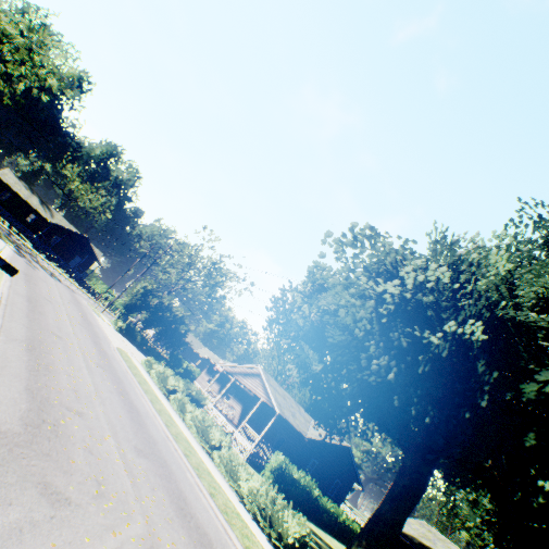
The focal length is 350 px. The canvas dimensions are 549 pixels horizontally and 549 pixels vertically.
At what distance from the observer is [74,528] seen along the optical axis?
19.6 ft

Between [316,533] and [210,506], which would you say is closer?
[210,506]

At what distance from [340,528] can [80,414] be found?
2830 cm

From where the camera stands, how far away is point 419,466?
1747 cm

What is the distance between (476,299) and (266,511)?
1278cm

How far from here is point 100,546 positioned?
6104 mm

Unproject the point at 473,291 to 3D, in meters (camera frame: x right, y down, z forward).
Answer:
(8.20, 0.75, 14.34)

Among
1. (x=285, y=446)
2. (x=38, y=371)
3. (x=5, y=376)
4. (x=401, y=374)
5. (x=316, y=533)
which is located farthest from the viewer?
(x=285, y=446)

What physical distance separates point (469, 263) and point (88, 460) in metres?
15.9

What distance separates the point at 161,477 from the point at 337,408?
1149 centimetres

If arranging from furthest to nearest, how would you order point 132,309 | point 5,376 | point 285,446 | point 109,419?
point 132,309, point 285,446, point 109,419, point 5,376

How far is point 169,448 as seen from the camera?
14.7 m

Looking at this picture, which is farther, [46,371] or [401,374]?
[401,374]

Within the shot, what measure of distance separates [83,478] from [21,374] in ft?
13.7

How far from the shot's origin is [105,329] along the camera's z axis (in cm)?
3213

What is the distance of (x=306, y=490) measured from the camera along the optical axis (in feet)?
87.4

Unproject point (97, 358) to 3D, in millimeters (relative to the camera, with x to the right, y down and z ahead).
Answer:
(-9824, 4690, 19223)

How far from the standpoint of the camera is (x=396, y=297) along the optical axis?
13.9m

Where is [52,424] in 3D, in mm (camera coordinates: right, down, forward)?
(-5576, 3795, 8693)

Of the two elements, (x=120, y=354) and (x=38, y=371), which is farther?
(x=120, y=354)

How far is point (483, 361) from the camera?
12.0 meters

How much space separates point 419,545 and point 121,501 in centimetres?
2768

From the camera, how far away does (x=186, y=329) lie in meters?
45.1
